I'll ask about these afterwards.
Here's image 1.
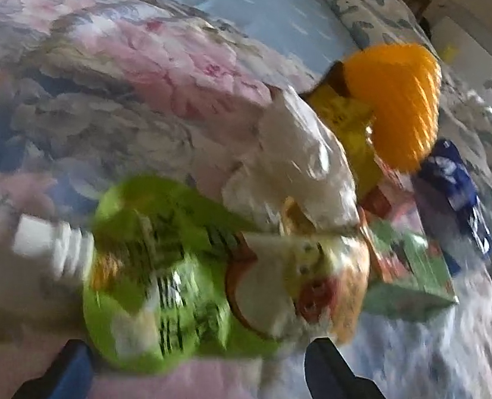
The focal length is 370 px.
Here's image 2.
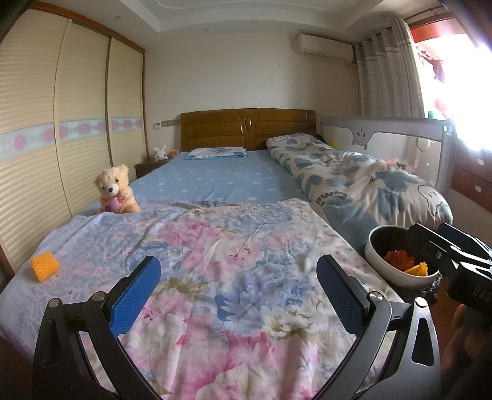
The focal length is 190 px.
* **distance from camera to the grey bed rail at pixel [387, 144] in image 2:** 0.94 m
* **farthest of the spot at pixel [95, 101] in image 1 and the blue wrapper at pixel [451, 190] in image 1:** the blue wrapper at pixel [451, 190] in image 1
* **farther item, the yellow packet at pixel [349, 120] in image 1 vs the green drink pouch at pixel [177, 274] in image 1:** the yellow packet
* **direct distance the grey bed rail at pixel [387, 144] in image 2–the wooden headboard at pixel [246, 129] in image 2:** 1.70 m
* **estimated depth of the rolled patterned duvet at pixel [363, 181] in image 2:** 0.61 m
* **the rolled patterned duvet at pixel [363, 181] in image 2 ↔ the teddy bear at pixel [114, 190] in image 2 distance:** 0.91 m
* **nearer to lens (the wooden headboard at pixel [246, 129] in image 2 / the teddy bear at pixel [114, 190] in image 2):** the teddy bear
